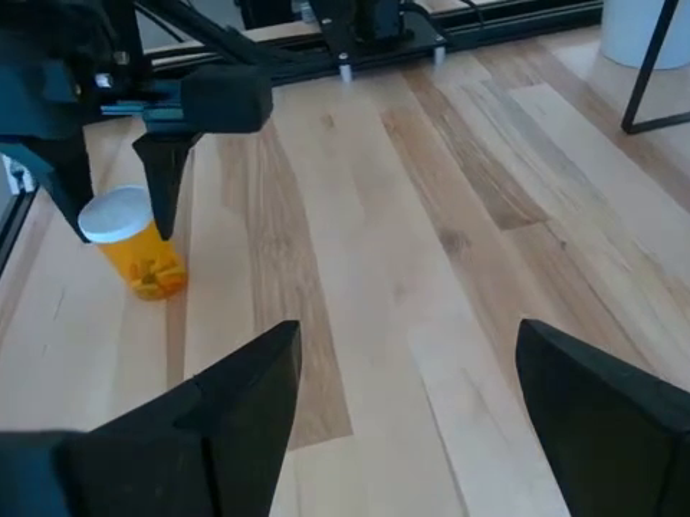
How far left/right must the TCP travel to sit in line with the white cap near (114, 216)?
Left by 16.4 centimetres.
Tell me whether the jaws would still fall short of the white cap near (114, 216) once pushed 9.1 centimetres along their axis. Yes or no?
Yes.
